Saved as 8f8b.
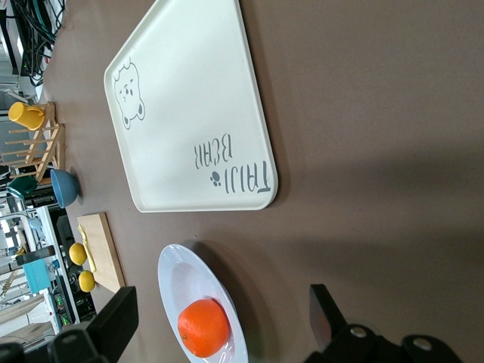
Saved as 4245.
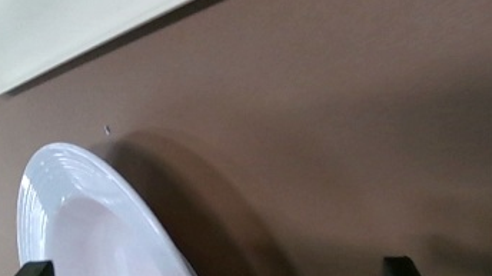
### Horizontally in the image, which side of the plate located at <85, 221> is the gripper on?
right

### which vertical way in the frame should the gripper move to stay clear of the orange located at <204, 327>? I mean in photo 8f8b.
up

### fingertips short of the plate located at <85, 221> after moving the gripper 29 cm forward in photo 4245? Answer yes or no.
no

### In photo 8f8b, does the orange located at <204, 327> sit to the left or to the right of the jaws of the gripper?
left

